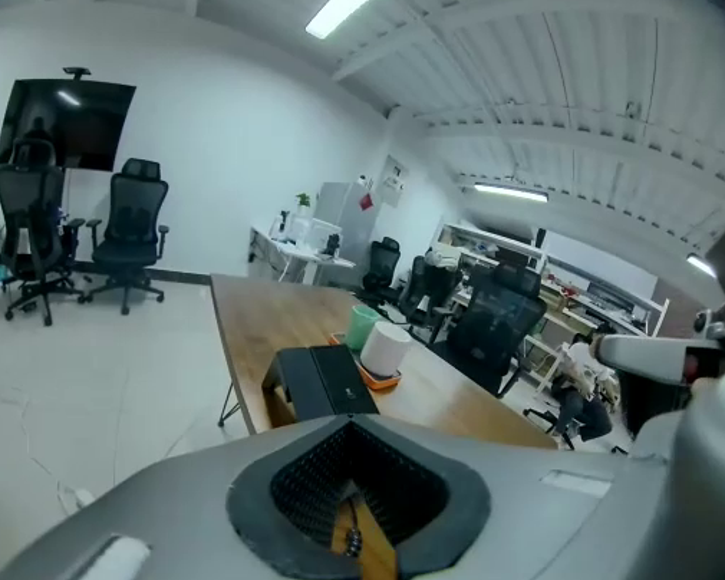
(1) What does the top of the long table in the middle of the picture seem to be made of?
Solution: It seems to be made of wood.
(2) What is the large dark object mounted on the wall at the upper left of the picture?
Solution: It is a flat-screen television or monitor.
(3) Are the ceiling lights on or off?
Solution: The ceiling lights are on.
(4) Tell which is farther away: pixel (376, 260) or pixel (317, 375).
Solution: Pixel (376, 260).
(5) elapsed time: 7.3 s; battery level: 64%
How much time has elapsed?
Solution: 7.3 seconds
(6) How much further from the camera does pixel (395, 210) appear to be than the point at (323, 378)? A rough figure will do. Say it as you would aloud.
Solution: Two hundred fifty-one centimetres.
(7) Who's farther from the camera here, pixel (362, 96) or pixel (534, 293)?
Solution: Pixel (362, 96).
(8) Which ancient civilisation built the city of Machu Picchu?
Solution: The Inca civilisation built Machu Picchu.
